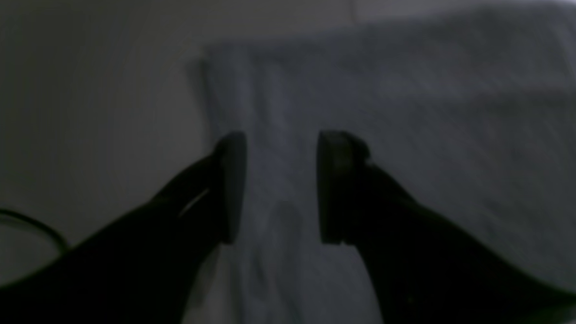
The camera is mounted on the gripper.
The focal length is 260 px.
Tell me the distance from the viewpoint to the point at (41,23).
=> 7.0 inches
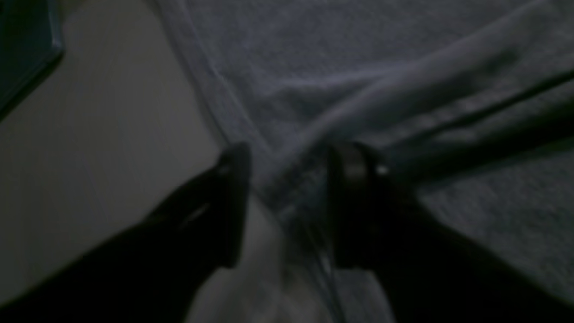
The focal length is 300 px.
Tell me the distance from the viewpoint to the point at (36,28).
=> 13.6 inches
